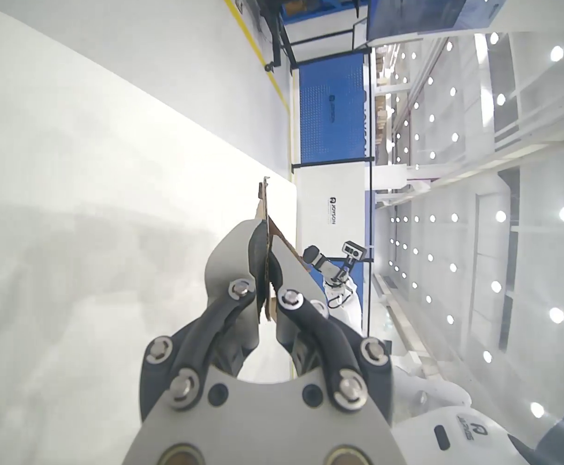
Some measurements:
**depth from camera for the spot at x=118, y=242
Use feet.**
The depth is 0.6 ft.

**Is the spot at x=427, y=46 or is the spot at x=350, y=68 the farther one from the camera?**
The spot at x=427, y=46 is deeper.

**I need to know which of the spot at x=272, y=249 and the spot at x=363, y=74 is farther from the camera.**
The spot at x=363, y=74.

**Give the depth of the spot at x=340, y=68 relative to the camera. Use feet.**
About 10.6 ft from the camera.

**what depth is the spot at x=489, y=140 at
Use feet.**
Its depth is about 12.5 ft.

